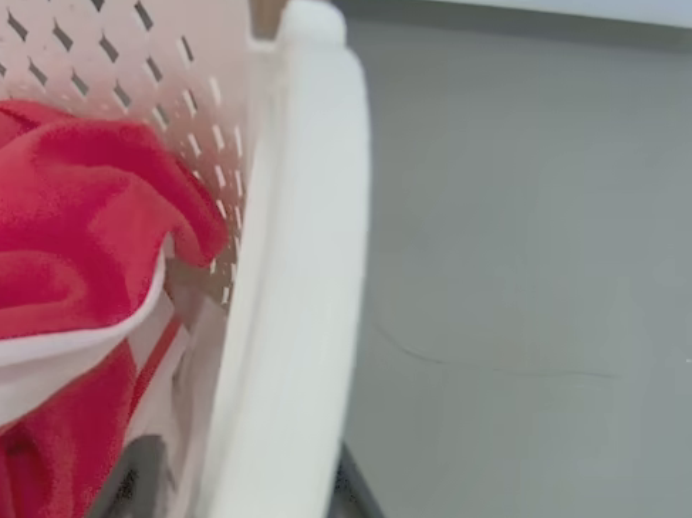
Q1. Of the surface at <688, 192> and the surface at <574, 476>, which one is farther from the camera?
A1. The surface at <688, 192>

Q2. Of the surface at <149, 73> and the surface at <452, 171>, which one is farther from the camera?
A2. The surface at <452, 171>

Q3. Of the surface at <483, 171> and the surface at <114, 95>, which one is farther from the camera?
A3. The surface at <483, 171>

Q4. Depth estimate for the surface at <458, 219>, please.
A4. Approximately 24.1 cm

